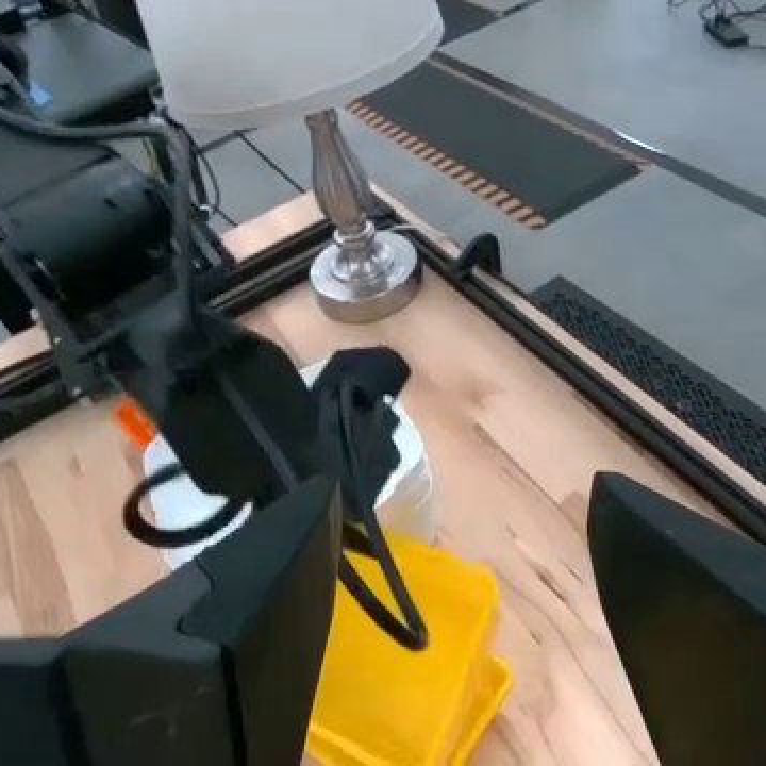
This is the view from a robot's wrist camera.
the yellow basket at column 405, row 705 sideways distance from gripper: left by 0.005 m
required vertical gripper shift to the yellow basket, wrist frame: down by 0.312 m
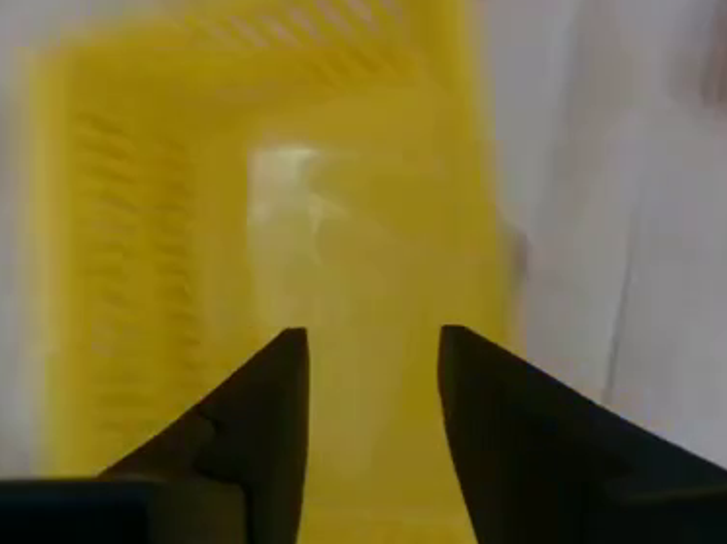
the yellow basket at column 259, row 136 sideways distance from gripper: left by 0.030 m
required vertical gripper shift to the yellow basket, wrist frame: up by 0.017 m
